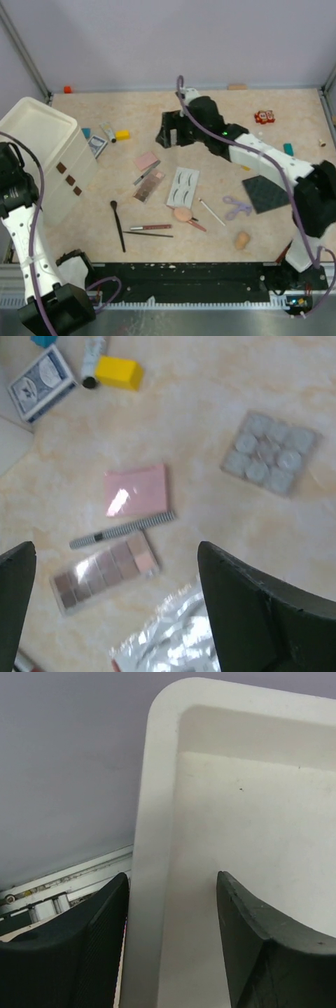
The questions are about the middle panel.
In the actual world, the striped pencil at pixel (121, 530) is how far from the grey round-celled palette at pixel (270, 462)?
Looks like 16.6 cm.
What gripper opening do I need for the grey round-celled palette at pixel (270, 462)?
Roughly 7.0 cm.
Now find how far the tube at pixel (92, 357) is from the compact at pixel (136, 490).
My estimate is 17.6 cm.
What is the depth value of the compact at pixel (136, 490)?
The camera is 33.4 cm from the compact at pixel (136, 490).
